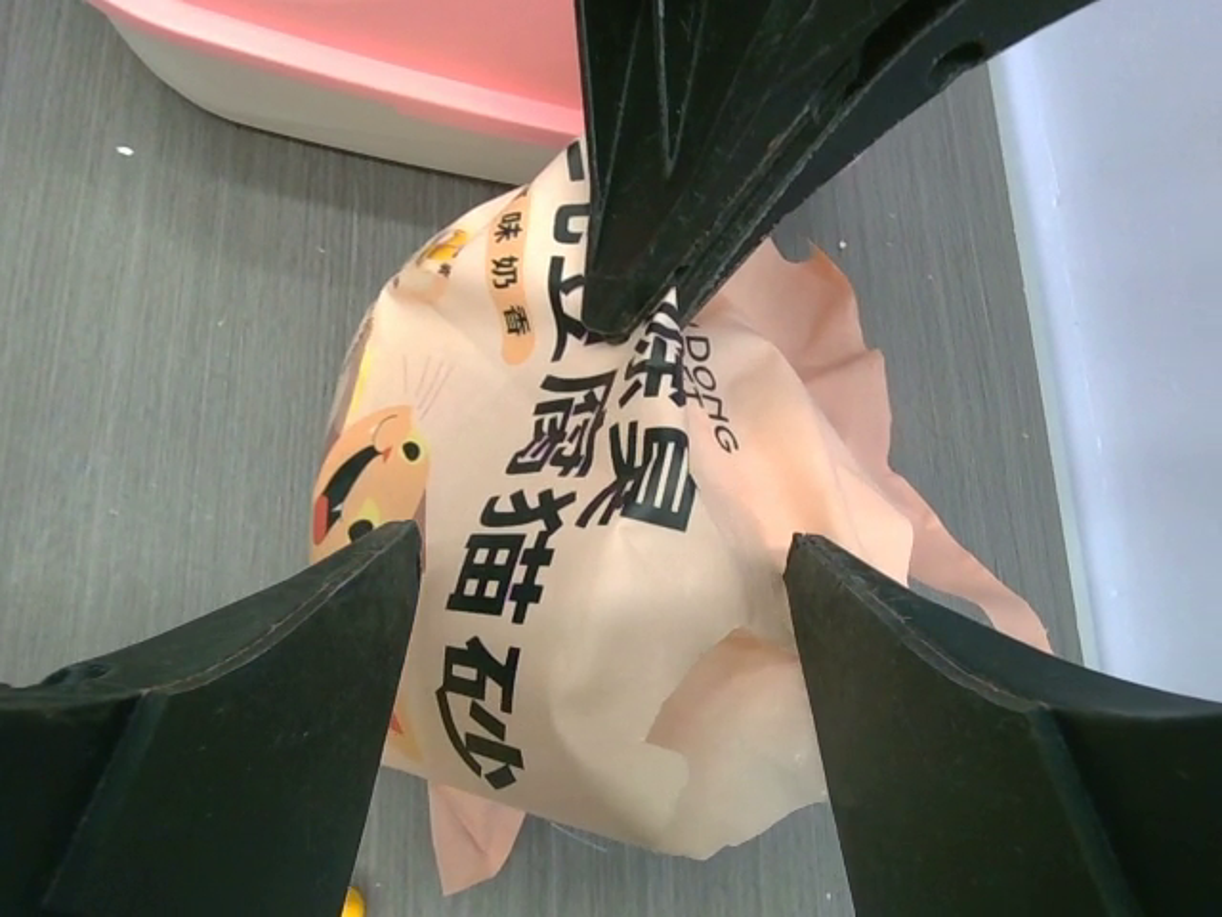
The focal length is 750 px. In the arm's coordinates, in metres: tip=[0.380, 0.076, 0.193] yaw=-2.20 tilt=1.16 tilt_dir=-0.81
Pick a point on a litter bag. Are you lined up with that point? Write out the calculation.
Litter bag: pixel (608, 497)
Spot straight below the gripper: (599, 548)
Offset right in the picture ≈ -0.004 m
Offset up in the picture ≈ 0.007 m
Picture right, in the arm's axes = (cos(yaw), sin(yaw)) = (cos(-2.20), sin(-2.20)) = (-0.589, -0.808)
Picture up, in the arm's axes = (-sin(yaw), cos(yaw)) = (0.808, -0.589)
Move = offset right × picture right + offset up × picture up = -0.004 × (-0.589, -0.808) + 0.007 × (0.808, -0.589) = (0.008, -0.001) m
New position = tip + move = (0.380, 0.076) + (0.008, -0.001) = (0.388, 0.075) m
Length of the move = √(0.008² + (-0.001)²) = 0.008 m
Lined up (within 0.02 m)? 0.008 < 0.02, so yes
